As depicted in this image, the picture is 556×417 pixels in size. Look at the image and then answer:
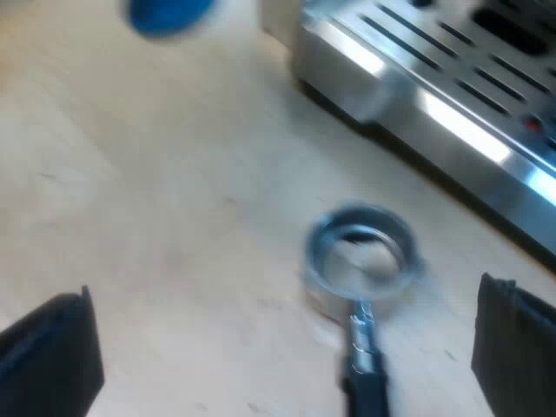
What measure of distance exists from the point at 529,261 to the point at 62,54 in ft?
1.161

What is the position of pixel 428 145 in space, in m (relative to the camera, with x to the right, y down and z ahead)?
(0.083, -0.042, 0.311)

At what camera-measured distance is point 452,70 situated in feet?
1.016

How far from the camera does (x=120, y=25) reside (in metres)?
0.417

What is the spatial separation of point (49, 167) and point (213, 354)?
0.169 meters

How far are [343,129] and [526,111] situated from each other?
0.114 metres

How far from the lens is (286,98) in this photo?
0.376m

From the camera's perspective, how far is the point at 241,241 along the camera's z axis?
317 millimetres

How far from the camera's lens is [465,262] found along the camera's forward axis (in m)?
0.308

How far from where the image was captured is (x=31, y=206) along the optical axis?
33.2 centimetres

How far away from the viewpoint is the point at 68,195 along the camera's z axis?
1.100 feet

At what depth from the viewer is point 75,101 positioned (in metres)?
0.376

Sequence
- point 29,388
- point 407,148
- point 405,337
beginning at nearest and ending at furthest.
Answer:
point 29,388 < point 405,337 < point 407,148

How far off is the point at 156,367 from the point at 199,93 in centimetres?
19.5

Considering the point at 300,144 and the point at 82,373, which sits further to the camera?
the point at 300,144

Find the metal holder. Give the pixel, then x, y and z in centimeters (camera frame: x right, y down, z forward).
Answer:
(360, 257), at (4.4, 2.3, 31.1)

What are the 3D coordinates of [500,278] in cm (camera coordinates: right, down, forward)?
(12.1, 3.4, 30.0)

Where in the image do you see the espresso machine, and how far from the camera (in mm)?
(452, 95), 300 mm

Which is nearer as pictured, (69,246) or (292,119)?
(69,246)
